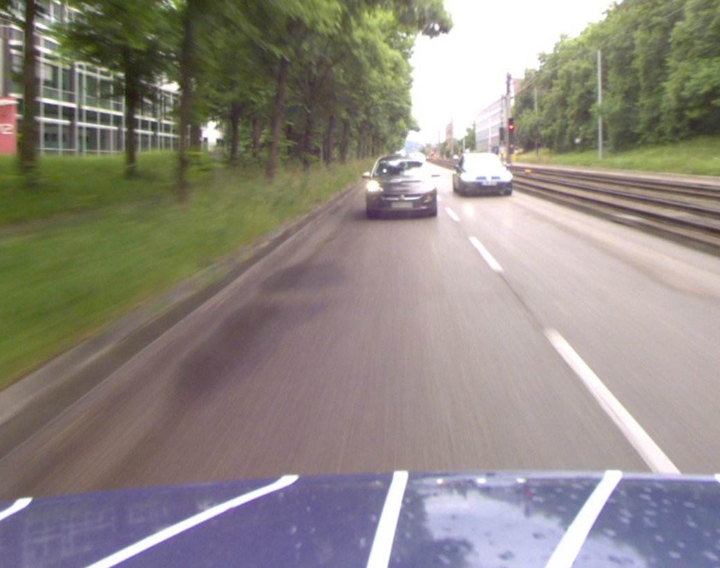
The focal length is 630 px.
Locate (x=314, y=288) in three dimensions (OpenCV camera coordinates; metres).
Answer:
(-0.56, 0.01, 8.20)

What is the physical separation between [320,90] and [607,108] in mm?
40854

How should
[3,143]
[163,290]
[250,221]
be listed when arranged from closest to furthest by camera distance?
[163,290] → [250,221] → [3,143]

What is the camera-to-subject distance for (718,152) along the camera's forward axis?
128 ft

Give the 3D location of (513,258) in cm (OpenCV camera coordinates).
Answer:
(236, -41, 959)

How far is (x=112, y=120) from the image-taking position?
188 feet

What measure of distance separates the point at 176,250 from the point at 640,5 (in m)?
58.5

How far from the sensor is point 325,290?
7962 mm

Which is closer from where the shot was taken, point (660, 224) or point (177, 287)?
point (177, 287)

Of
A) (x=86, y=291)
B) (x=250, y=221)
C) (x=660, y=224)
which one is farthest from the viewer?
(x=660, y=224)

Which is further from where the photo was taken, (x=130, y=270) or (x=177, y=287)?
(x=177, y=287)

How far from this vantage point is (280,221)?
12488mm

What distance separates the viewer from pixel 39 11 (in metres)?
17.0

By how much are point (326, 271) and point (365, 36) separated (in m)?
13.0

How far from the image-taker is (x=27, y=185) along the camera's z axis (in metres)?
17.1

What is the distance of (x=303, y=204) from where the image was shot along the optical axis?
14.4 m

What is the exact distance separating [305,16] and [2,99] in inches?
1329

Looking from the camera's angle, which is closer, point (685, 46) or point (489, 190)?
point (489, 190)

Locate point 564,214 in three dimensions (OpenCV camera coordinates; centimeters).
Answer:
(510, -172, 1523)

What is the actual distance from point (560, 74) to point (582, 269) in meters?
68.1

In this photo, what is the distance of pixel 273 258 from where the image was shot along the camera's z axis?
32.4 ft

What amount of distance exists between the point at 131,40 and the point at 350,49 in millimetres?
7287

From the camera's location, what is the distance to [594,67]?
208 ft
